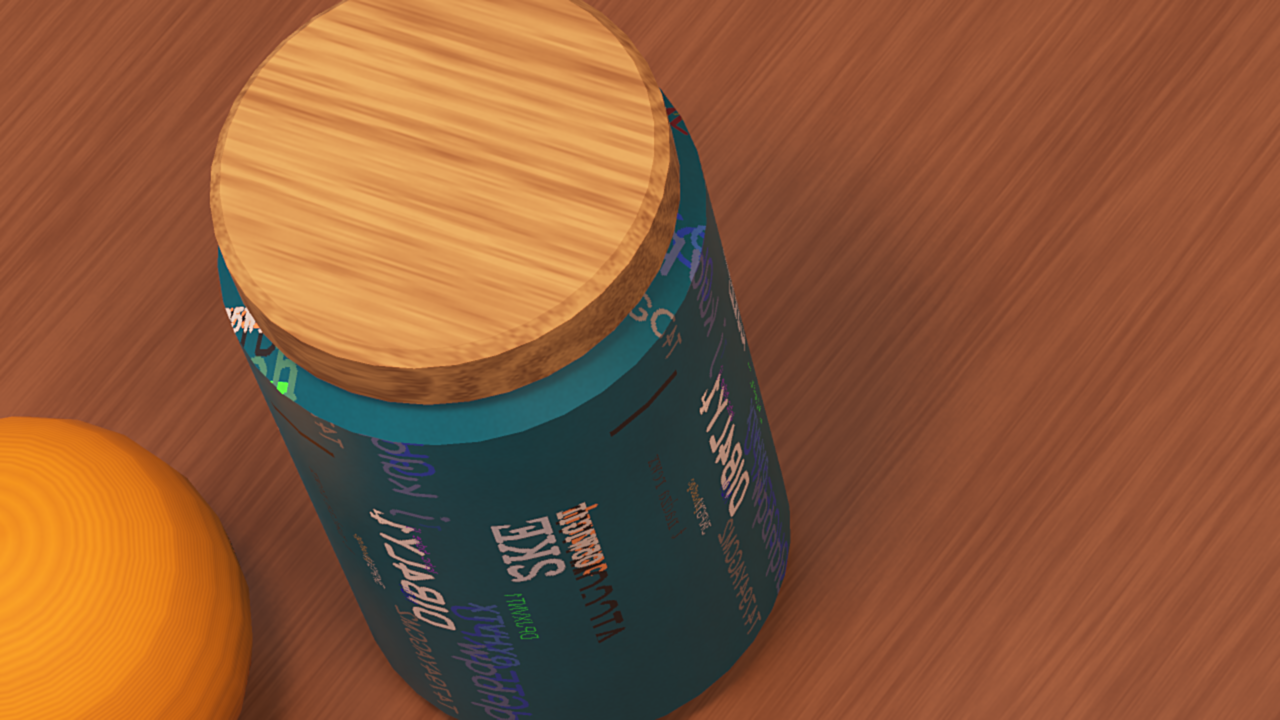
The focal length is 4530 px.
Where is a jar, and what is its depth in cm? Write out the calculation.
Location: (504, 353)
Endpoints: (274, 418), (735, 298)
Size in the image = sqrt((735 - 274)**2 + (418 - 298)**2) = 476 px
Actual size ~ 7.5 cm
Distance from the camera = focal length * actual size / size in the image = 4530 * 7.5 / 476 = 71.4 cm
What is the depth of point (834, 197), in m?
0.82
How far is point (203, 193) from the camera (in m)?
0.84
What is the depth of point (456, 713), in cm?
77.2
